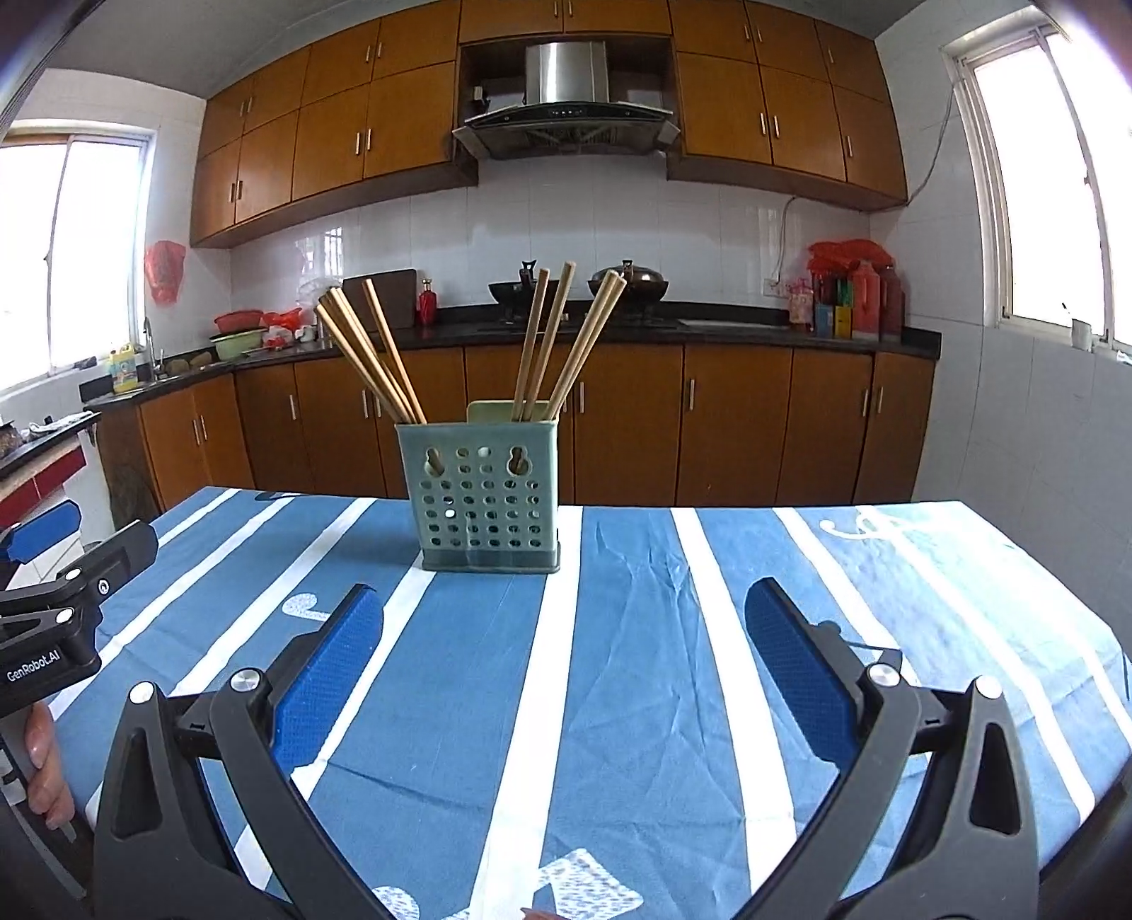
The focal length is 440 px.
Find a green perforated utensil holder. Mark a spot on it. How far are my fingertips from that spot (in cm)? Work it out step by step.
Where the fingertips would meet: at (569, 580), depth ≈ 12.9 cm
Green perforated utensil holder: at (481, 477), depth ≈ 34.9 cm
Ahead = object depth - fingertip depth = 34.9 - 12.9 = 22.0 cm
Right of the fingertips ≈ -6.9 cm
Down from the fingertips ≈ -2.3 cm
Straight-line distance = √(ahead² + right² + down²) = √(22.0² + (-6.9)² + (-2.3)²) = 23.2 cm
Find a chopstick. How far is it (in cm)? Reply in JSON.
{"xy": [610, 289], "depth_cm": 27.8}
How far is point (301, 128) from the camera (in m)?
1.296
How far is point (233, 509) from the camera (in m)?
0.477
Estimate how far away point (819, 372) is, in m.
1.377
